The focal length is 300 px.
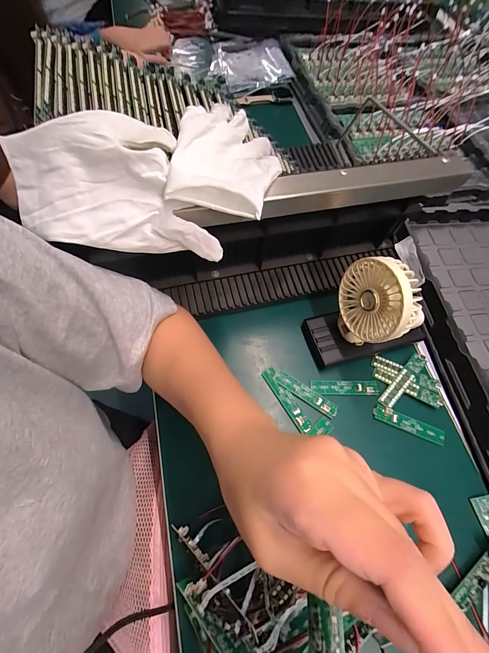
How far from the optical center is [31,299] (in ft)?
0.598

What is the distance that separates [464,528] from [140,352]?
1.244 ft

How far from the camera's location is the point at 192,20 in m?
0.698

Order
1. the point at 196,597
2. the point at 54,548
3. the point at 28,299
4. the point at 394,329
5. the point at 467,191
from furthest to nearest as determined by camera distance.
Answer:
1. the point at 467,191
2. the point at 394,329
3. the point at 196,597
4. the point at 54,548
5. the point at 28,299

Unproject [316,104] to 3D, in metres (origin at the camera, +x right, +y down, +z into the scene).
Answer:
(0.147, -0.453, 0.613)

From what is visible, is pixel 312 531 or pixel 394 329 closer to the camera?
pixel 312 531

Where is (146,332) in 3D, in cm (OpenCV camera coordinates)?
(-8.8, 0.5, 26.8)

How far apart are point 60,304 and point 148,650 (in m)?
0.349

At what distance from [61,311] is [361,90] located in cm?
76.0

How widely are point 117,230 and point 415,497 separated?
26.9 centimetres

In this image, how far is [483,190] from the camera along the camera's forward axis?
0.527 meters

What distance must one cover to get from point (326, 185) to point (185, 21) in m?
0.718

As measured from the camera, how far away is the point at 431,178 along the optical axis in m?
0.305

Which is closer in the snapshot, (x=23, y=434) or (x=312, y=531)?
(x=312, y=531)

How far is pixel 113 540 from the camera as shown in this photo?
0.306 meters

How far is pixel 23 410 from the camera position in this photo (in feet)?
0.627

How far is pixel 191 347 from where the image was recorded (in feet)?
0.906

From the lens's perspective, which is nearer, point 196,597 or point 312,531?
point 312,531

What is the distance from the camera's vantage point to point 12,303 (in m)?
0.177

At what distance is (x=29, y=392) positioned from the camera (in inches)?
7.73

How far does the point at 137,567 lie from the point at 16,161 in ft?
1.326

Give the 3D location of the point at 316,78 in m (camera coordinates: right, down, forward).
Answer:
(0.156, -0.537, 0.651)

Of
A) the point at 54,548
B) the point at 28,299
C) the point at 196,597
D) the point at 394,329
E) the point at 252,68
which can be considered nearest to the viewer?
the point at 28,299
